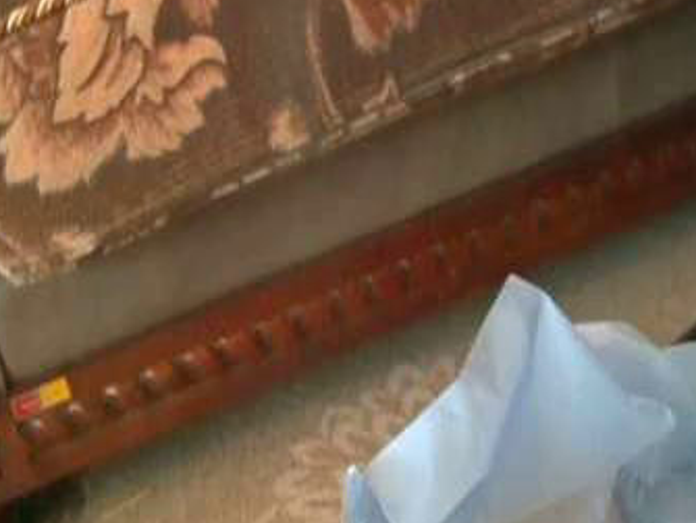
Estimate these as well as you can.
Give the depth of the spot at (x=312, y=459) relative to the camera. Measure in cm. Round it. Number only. 74
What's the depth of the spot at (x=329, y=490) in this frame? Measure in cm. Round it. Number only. 69
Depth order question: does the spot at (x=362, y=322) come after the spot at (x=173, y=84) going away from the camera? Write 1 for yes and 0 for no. 1
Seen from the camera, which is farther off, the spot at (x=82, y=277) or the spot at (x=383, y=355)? spot at (x=383, y=355)
